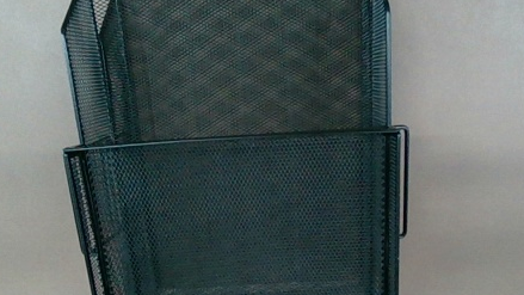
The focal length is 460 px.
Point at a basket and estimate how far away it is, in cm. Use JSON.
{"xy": [241, 253], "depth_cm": 51.5}
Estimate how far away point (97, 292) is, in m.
0.382
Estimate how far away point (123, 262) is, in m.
0.437
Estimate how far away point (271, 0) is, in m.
0.447
